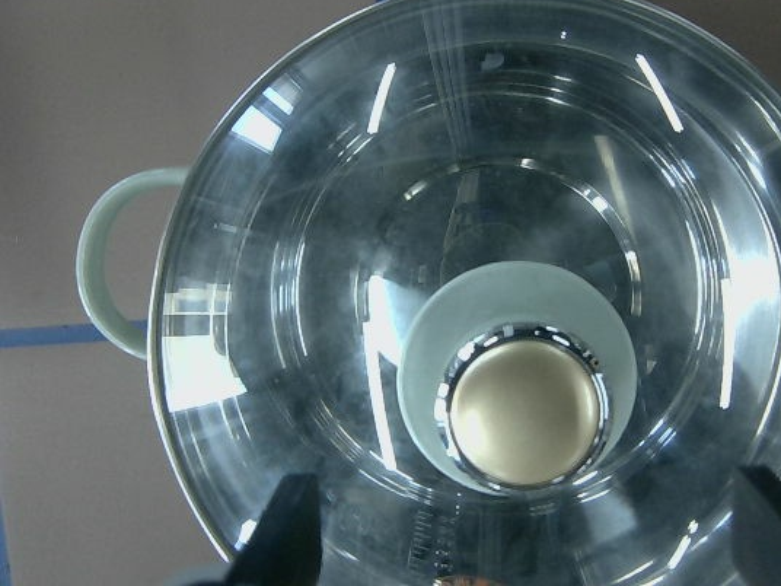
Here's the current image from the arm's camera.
Question: Please give the horizontal and the vertical move that line up the jaws with the lid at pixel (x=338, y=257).
Answer: Aligning the claw with the lid in the gripper's frame takes 6.6 cm to the left and 3.9 cm up.

Question: How far forward must the end effector still travel before its fingertips come level with the lid?
Answer: The gripper's remaining advance to be level with the lid is 12.1 cm.

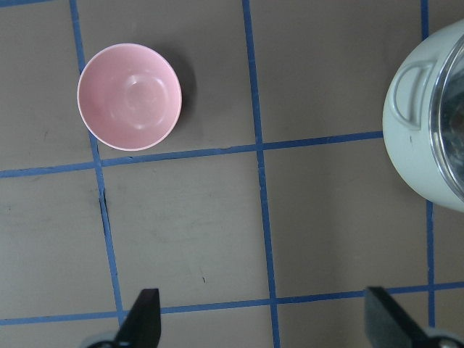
Question: Please give the horizontal and the vertical move that line up the jaws with the lid.
Answer: Aligning the claw with the lid in the gripper's frame takes 21.9 cm to the right and 10.8 cm up.

Question: How far forward must the end effector still travel before its fingertips come level with the lid?
Answer: The gripper's remaining advance to be level with the lid is 21.4 cm.

